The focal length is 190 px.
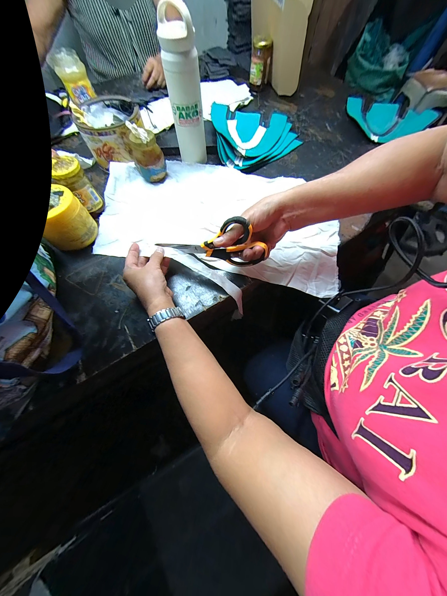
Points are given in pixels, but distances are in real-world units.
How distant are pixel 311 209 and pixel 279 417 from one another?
0.379 meters

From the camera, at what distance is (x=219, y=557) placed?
35.4 cm

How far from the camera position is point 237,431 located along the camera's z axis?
0.725ft

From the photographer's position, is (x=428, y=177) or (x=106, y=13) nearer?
(x=428, y=177)

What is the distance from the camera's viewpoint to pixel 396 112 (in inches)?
21.87

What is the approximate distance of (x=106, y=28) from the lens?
0.719 metres

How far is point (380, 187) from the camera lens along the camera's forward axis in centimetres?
25.1

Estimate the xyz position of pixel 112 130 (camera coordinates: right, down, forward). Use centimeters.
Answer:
(-24.4, -36.9, 41.9)

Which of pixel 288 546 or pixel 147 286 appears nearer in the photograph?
pixel 288 546

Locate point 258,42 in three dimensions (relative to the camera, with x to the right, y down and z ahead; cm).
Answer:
(10.5, -77.0, 57.5)

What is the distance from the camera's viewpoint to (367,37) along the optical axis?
109.5 cm

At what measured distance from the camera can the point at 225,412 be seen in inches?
9.01

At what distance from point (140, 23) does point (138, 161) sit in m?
0.754

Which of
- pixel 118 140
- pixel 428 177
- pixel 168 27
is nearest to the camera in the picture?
pixel 428 177

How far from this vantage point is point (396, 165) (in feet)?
0.786

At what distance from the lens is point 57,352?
1.013 feet

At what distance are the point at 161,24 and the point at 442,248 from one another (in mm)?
1802

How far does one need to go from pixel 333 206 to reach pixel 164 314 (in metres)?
0.289

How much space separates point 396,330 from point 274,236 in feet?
0.643

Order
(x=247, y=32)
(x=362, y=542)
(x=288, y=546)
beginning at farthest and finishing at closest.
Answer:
(x=247, y=32), (x=288, y=546), (x=362, y=542)

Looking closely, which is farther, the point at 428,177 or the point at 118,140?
the point at 118,140

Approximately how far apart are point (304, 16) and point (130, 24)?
2.144ft

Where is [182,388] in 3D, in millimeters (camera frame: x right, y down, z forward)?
(-53, 115, 244)
